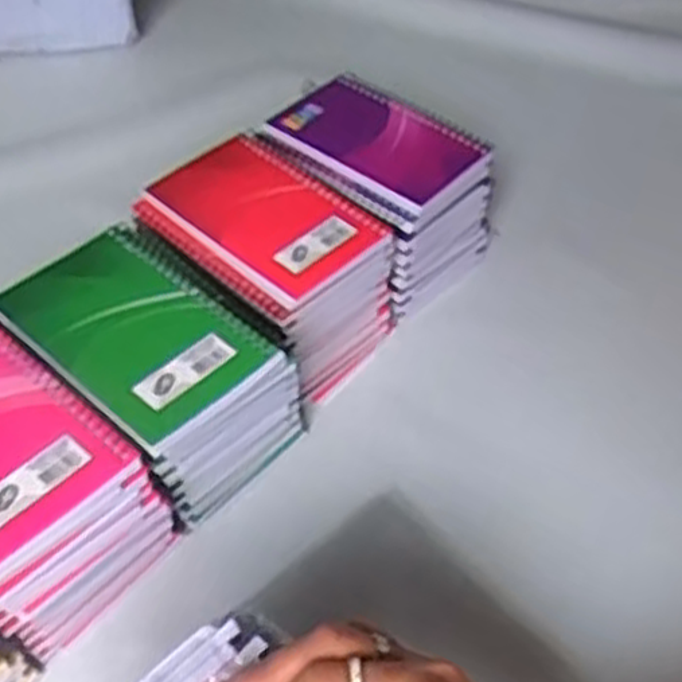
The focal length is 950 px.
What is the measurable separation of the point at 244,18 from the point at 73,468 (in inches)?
20.93

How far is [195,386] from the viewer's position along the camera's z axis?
454 mm

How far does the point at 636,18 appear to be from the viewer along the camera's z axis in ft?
2.836

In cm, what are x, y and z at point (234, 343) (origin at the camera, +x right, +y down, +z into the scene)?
(-5.2, 0.1, 47.2)

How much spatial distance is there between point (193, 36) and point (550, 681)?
0.609m

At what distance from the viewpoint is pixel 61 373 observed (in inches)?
18.15

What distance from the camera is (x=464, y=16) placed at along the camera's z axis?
0.905 meters

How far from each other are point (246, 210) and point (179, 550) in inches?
8.10

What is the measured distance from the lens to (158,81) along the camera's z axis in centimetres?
82.0

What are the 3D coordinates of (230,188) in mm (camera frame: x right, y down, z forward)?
(-68, -95, 594)

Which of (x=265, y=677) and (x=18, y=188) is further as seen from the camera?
(x=18, y=188)

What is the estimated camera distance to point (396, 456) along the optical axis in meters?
0.560

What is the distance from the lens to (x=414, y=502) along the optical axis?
0.538 meters

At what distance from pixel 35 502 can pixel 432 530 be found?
0.701ft

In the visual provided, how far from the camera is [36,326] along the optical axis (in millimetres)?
476

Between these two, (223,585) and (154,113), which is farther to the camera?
(154,113)

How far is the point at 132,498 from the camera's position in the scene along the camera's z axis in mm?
443

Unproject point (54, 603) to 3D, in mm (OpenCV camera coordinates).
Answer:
(-132, 121, 452)

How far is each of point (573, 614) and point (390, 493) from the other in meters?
0.118

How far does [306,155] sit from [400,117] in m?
0.076

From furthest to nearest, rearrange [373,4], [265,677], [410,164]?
[373,4] > [410,164] > [265,677]

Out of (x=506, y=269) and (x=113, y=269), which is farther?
(x=506, y=269)

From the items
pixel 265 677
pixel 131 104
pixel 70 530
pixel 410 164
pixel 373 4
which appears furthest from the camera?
pixel 373 4
